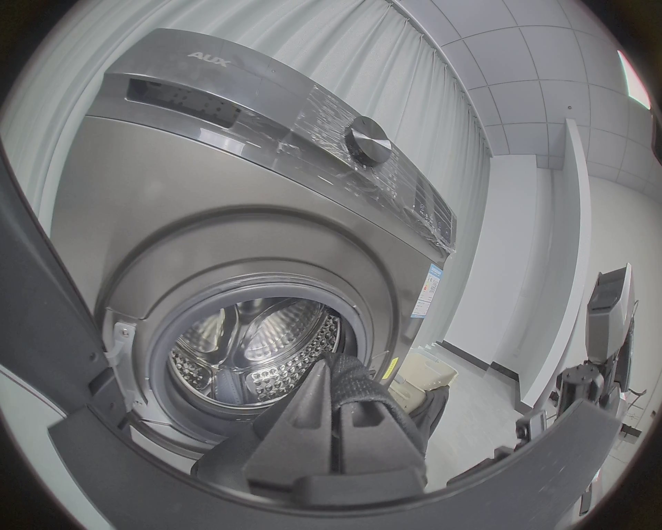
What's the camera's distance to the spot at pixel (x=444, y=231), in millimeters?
300 millimeters.
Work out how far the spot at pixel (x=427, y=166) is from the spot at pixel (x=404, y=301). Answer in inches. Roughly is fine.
47 inches.
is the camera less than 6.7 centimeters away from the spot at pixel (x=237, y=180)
No.
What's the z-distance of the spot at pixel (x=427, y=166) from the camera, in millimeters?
1055 millimeters.
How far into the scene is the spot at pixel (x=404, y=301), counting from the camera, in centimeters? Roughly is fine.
30 centimeters.
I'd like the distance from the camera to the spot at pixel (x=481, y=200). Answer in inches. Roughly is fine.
68 inches.
